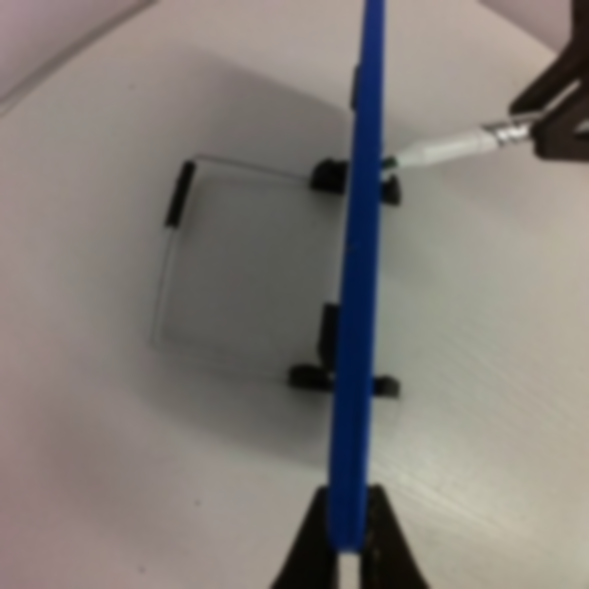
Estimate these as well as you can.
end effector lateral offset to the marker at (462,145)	right 3.4 cm
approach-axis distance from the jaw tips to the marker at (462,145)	6.9 cm
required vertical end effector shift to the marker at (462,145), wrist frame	up 7.4 cm
